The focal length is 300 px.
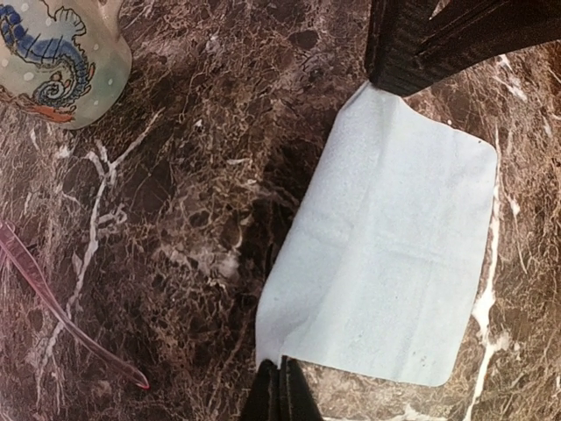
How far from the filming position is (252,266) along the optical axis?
0.141 meters

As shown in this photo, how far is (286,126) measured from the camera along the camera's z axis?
0.490 ft

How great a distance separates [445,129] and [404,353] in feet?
0.387

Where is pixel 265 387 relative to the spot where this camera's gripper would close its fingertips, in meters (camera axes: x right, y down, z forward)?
(-0.005, -0.006, -0.020)

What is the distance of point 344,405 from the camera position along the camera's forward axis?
0.126m

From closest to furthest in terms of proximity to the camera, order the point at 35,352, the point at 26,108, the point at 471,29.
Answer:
the point at 471,29
the point at 26,108
the point at 35,352

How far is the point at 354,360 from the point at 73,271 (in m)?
0.165

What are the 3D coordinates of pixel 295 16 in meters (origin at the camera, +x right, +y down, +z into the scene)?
(0.014, -0.122, 0.160)

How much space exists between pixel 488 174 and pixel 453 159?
24 mm

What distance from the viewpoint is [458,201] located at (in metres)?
0.134

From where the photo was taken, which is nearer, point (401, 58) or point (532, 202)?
point (401, 58)

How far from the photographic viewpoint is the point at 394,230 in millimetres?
135

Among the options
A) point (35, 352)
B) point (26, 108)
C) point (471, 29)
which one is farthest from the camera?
point (35, 352)

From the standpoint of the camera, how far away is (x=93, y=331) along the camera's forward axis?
0.474ft

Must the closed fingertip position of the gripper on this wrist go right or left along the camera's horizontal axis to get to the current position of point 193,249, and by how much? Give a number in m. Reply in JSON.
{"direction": "left", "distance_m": 0.042}

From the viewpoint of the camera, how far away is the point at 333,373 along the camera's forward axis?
129 millimetres

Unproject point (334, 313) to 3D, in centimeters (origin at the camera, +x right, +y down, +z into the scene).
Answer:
(2.8, 4.6, 12.9)

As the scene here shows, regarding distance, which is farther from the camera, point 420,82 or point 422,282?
point 422,282

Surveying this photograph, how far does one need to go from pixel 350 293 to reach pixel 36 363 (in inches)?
8.36

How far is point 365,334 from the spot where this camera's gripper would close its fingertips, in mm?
56

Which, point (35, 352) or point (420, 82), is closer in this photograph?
point (420, 82)

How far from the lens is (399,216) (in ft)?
0.444

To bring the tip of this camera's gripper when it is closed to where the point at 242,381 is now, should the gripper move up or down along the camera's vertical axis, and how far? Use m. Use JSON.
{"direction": "down", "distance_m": 0.030}

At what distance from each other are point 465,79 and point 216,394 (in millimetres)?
225

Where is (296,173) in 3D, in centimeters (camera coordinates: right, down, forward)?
(1.2, -1.9, 14.5)

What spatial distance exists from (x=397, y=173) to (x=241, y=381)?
128 millimetres

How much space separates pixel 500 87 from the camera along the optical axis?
0.140 meters
